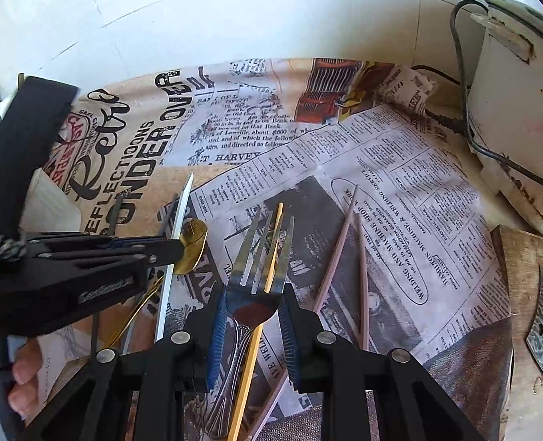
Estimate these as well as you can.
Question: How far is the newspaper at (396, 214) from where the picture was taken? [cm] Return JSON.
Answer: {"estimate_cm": 19.7}

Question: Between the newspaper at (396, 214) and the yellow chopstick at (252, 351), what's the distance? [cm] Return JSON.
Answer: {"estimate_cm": 16.0}

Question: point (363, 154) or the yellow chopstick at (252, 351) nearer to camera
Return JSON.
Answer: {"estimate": "yellow chopstick at (252, 351)"}

